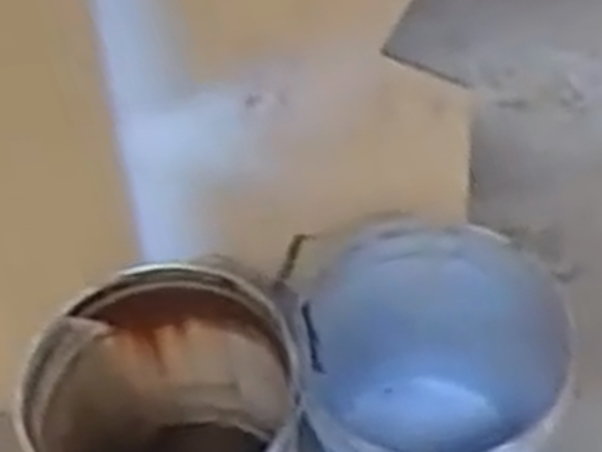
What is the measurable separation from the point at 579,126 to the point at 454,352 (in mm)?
618

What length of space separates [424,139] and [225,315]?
0.294 metres

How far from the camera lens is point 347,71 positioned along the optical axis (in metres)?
1.323

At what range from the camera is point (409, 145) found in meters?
1.372

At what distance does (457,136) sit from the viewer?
1360 mm

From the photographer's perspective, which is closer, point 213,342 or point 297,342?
point 297,342

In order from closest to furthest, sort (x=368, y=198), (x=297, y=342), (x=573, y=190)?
1. (x=297, y=342)
2. (x=368, y=198)
3. (x=573, y=190)

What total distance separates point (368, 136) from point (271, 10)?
0.579 ft

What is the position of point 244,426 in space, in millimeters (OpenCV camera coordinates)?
(-69, 247, 1567)

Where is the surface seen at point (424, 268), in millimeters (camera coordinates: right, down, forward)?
(145, 49, 1469)

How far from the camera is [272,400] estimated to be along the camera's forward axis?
4.947ft

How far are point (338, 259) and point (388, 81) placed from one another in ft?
0.728

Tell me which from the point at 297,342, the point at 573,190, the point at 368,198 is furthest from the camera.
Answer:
the point at 573,190

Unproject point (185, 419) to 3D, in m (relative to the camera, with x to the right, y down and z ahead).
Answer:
(-0.141, 0.238, 1.564)

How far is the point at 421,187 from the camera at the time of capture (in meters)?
1.406

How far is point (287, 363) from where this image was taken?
4.224ft

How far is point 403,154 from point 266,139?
0.152 metres

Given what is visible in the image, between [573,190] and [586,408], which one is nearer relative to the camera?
[586,408]

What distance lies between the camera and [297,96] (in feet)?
4.376

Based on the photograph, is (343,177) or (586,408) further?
(586,408)

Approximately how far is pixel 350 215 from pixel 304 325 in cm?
16.1

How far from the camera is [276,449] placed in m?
1.256

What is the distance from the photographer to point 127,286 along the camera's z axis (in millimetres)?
1399
